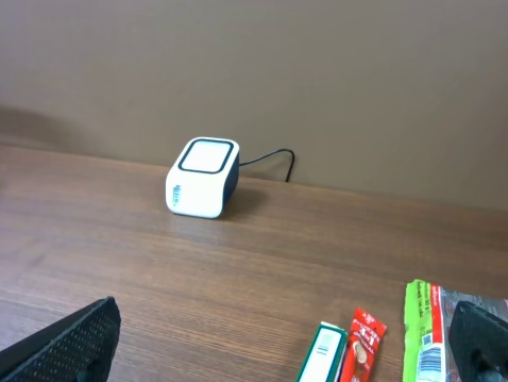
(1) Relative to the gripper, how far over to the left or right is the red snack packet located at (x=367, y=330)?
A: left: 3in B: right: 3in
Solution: B
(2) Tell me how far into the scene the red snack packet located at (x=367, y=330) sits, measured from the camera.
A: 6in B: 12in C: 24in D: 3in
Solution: B
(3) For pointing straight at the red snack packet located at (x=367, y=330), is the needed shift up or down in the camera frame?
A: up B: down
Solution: B
